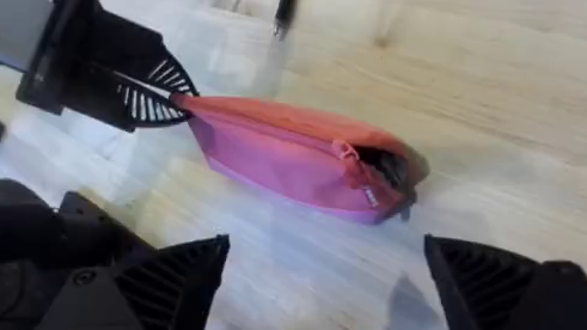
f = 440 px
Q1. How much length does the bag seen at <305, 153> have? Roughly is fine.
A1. 20 centimetres

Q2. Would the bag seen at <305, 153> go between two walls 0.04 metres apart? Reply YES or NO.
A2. NO

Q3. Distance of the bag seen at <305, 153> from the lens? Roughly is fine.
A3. 33 centimetres

